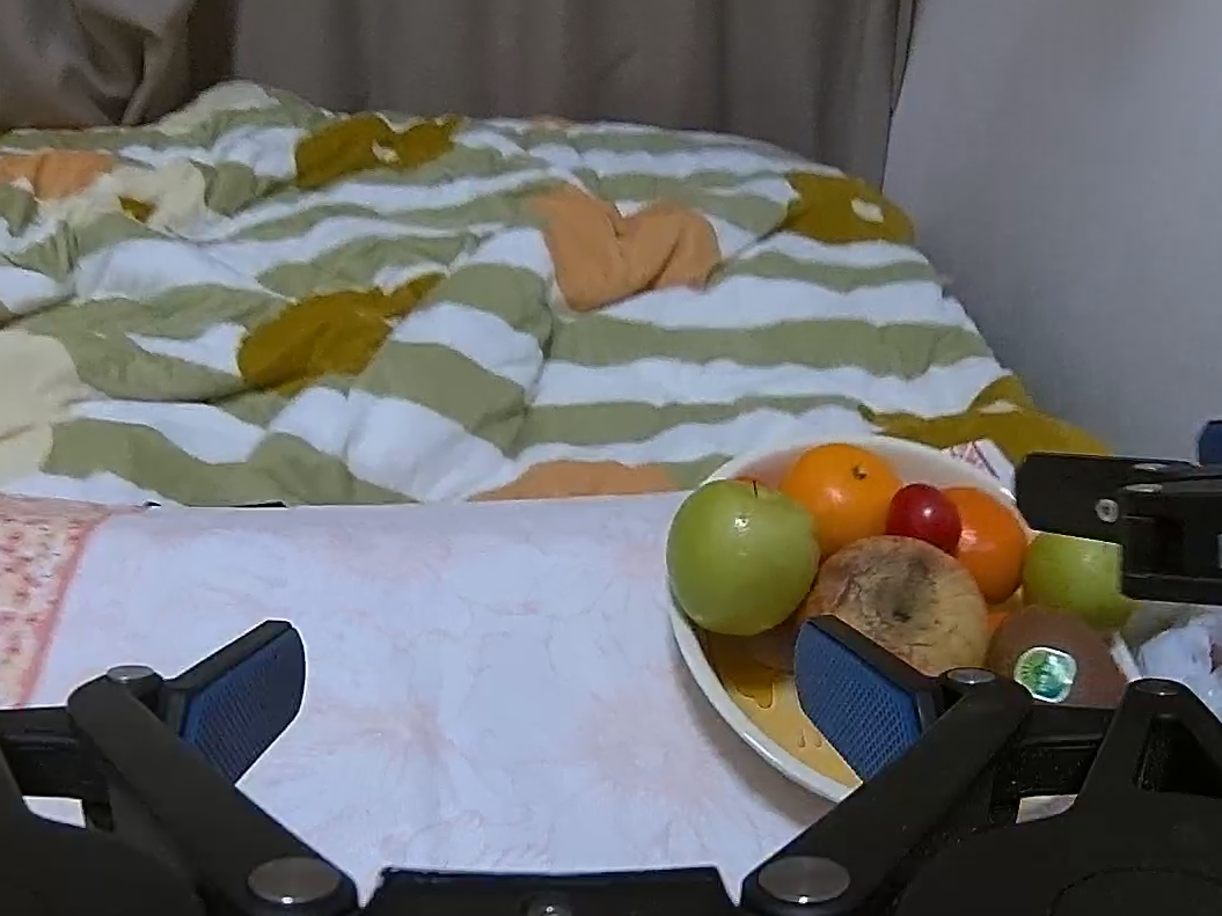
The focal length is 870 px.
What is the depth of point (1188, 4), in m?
0.625
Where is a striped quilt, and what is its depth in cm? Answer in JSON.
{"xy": [257, 294], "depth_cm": 82.3}
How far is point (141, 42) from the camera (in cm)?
112.1
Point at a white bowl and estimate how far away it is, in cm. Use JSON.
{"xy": [913, 461], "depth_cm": 38.9}
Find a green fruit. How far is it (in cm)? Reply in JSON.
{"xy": [739, 546], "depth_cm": 28.8}
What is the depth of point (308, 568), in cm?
35.6
